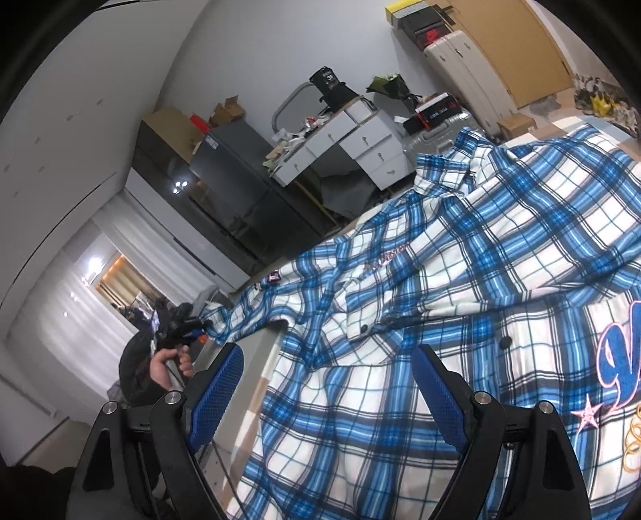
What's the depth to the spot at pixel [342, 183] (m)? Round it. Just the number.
1.81

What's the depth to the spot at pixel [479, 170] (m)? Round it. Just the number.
0.30

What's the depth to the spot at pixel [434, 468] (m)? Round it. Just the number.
0.12

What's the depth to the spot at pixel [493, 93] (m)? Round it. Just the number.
0.85

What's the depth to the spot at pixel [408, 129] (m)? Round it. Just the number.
1.21

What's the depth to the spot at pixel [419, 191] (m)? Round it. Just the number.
0.41

